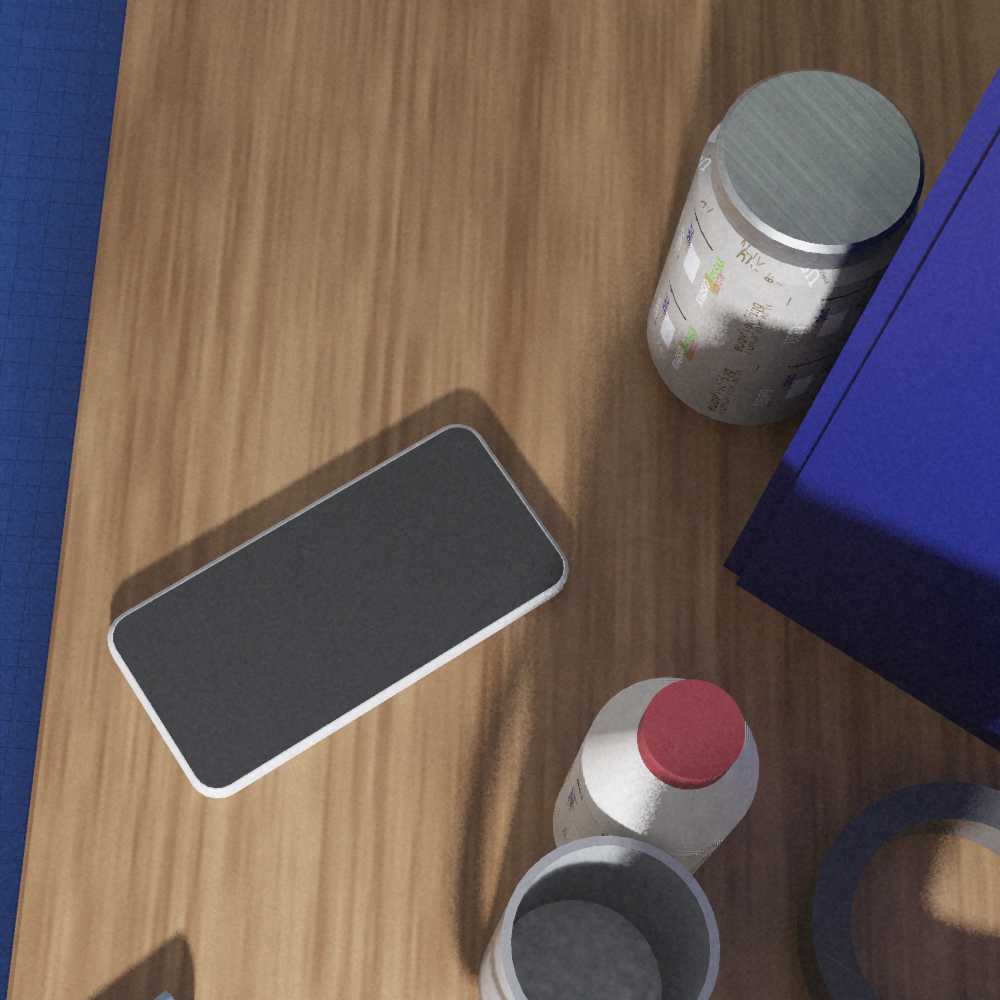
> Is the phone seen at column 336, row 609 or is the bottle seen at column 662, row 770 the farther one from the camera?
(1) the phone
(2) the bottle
1
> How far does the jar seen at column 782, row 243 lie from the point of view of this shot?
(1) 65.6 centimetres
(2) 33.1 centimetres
1
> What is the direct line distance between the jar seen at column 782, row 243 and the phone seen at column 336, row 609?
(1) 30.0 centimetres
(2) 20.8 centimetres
2
